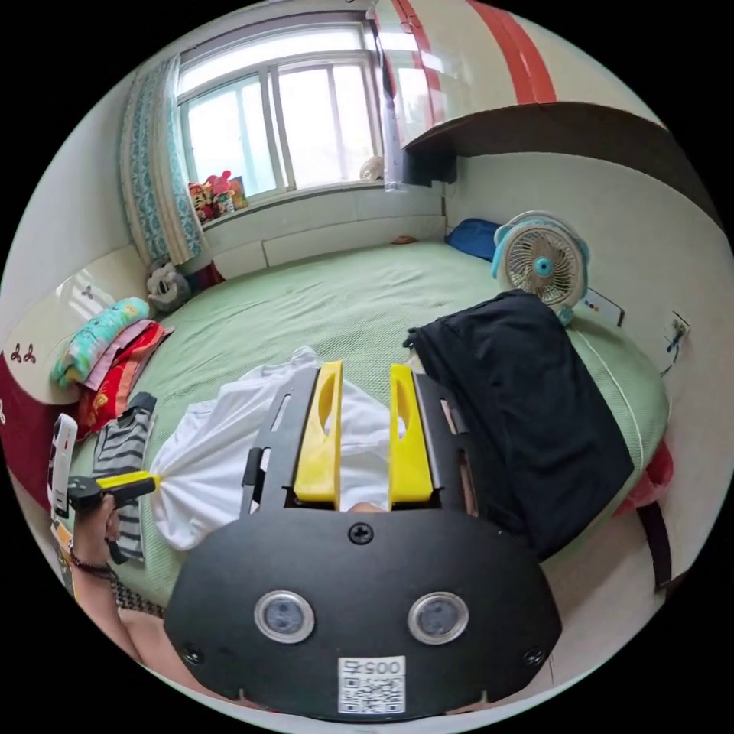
Between the surface at (469, 209) and the surface at (280, 484), the greater distance from the camera belongs to the surface at (469, 209).
The distance between the lens and the surface at (205, 302) is 1.059 meters.
The distance from the camera to the surface at (219, 254) is 1.207 meters.
In the depth comparison of the surface at (535, 280) and the surface at (313, 216), the closer one is the surface at (535, 280).
From the lens, the surface at (316, 248) is about 1.385 meters away.
